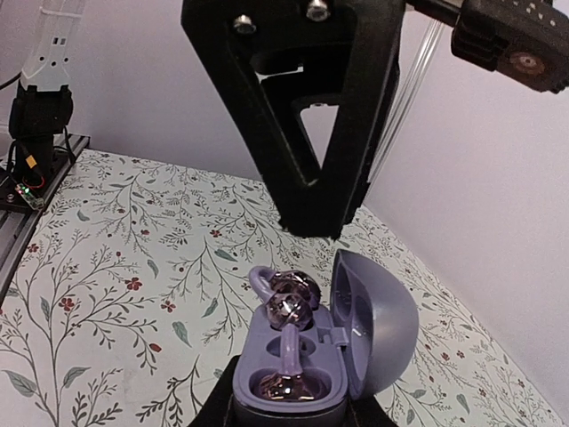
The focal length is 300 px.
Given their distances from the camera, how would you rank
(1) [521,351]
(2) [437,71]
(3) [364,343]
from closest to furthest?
(3) [364,343]
(1) [521,351]
(2) [437,71]

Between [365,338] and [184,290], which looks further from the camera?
[184,290]

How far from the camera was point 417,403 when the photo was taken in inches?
10.65

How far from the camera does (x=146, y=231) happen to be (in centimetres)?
37.0

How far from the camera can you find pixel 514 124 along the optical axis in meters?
0.49

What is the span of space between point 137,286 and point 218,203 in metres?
0.25

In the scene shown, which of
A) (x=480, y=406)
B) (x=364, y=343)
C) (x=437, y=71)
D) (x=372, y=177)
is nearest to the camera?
(x=364, y=343)

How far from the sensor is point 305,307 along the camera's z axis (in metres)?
0.09

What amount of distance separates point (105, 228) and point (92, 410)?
0.24 meters

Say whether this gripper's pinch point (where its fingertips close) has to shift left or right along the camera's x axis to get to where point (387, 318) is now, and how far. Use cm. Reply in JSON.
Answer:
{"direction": "right", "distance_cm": 1.9}

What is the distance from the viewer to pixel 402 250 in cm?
63.9

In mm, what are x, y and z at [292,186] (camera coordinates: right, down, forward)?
(2, -7, 84)

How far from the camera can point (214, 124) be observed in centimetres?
63.8

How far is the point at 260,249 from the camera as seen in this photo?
0.44 meters

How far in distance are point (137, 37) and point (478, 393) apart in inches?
32.91

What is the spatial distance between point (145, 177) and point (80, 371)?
0.38 meters

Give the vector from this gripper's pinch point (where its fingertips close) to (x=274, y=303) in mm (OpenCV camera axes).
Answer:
(-5, -25, -6)

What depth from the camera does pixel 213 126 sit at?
0.64 m

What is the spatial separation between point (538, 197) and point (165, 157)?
77.8cm

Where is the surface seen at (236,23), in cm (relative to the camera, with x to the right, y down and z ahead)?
(-1.3, -5.1, 7.1)

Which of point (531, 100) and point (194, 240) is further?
point (531, 100)

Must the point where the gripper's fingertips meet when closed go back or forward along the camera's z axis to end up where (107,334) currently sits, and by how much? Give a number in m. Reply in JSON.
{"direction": "forward", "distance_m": 0.127}

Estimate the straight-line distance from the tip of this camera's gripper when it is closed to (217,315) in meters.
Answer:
0.23

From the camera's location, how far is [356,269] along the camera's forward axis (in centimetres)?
7.9

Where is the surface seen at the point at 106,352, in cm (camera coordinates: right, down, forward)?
(-15.0, 11.8, 20.5)

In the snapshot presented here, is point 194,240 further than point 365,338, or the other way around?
point 194,240

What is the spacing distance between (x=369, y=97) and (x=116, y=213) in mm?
401
